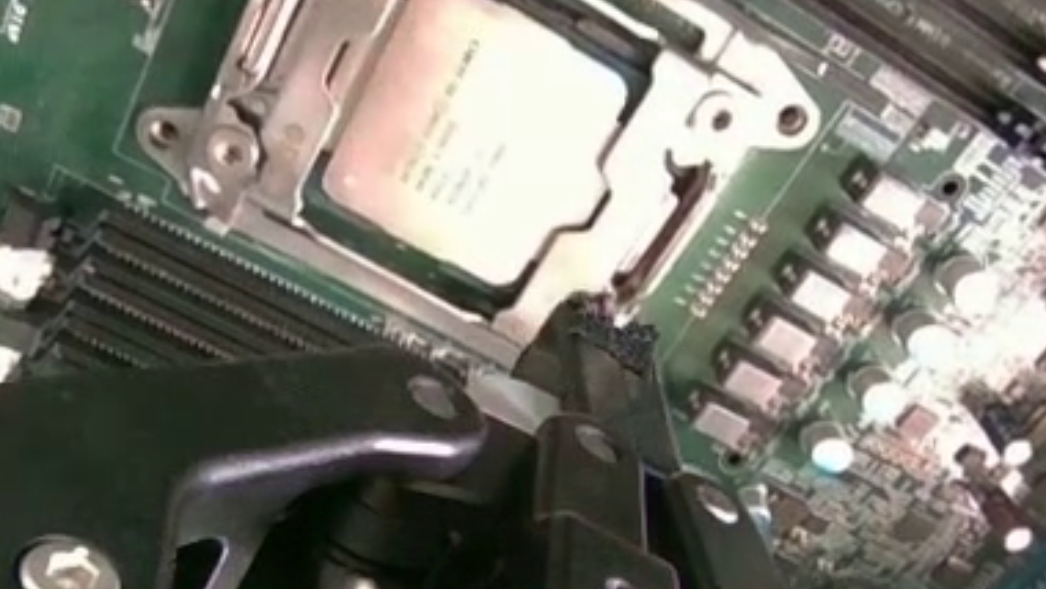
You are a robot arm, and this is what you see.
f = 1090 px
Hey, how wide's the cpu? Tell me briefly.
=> Around 4.4 cm across.
